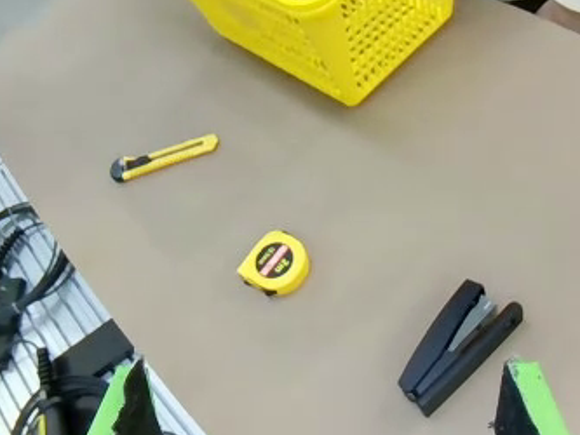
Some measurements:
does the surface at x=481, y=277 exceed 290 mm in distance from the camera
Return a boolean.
True
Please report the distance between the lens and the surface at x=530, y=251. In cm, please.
55.4 cm.
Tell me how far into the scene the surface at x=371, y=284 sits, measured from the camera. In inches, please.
23.3 in.
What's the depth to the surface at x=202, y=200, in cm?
71.0 cm.
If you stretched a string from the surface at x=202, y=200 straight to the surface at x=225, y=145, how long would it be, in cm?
7.9 cm.
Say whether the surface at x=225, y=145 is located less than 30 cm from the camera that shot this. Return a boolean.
False
